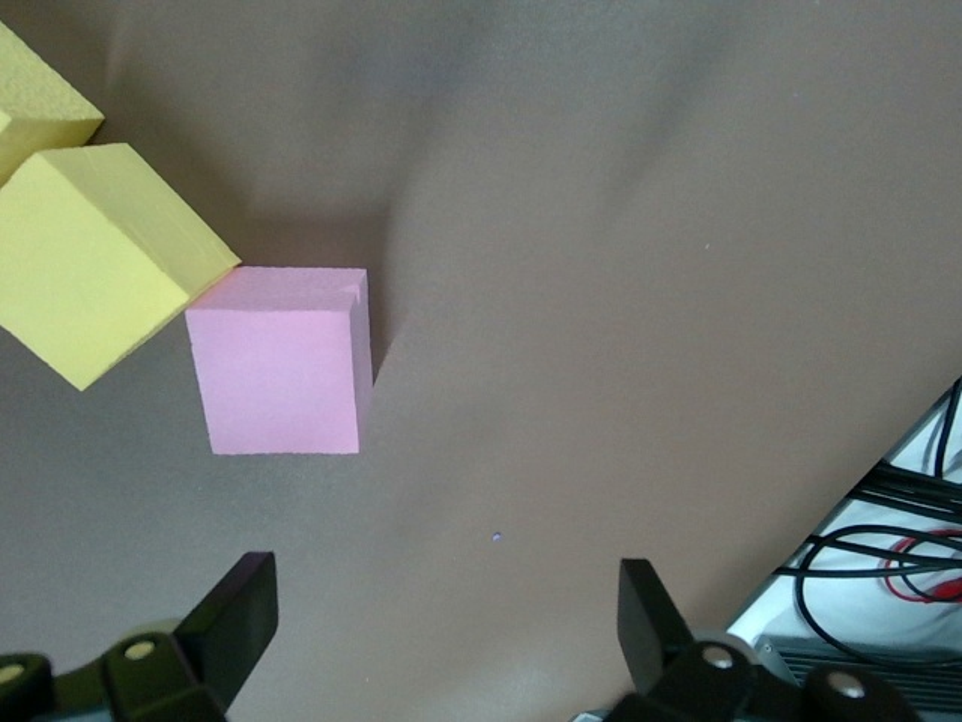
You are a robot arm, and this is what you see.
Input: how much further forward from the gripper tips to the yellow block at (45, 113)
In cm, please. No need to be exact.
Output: About 5 centimetres
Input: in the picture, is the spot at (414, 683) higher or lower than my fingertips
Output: Lower
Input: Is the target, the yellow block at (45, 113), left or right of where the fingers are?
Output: Left
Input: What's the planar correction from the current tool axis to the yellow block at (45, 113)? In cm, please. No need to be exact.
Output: 14 centimetres to the left and 15 centimetres up
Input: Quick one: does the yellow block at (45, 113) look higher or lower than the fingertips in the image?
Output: Higher
